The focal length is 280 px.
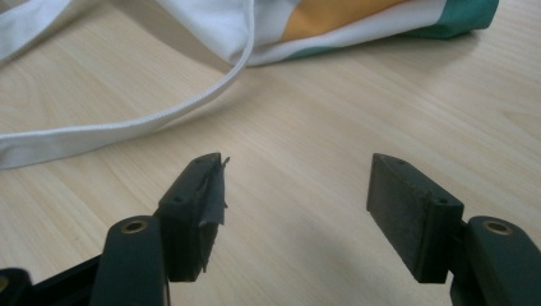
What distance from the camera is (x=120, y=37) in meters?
0.230

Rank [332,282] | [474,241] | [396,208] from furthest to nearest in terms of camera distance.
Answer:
[332,282] → [396,208] → [474,241]

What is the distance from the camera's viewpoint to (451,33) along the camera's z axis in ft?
0.654

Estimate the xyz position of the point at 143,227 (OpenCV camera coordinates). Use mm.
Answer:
(-29, 17, 63)

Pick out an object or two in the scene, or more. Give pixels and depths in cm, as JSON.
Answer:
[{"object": "strap", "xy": [128, 128], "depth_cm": 16.9}]

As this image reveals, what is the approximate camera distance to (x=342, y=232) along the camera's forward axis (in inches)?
5.52

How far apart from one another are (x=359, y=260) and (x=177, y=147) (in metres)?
0.120

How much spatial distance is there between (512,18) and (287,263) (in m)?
0.256

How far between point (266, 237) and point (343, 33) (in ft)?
0.488

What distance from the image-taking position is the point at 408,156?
6.30 inches

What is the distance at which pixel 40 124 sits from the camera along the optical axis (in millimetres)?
187

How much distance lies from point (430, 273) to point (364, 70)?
15.4 cm

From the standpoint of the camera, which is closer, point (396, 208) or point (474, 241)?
point (474, 241)

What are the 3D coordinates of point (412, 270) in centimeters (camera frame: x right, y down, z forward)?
(3.9, 3.2, 7.6)

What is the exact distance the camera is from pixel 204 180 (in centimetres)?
8.0

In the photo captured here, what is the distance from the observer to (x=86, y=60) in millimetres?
218

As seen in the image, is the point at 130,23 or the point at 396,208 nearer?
the point at 396,208

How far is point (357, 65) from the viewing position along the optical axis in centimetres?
19.9
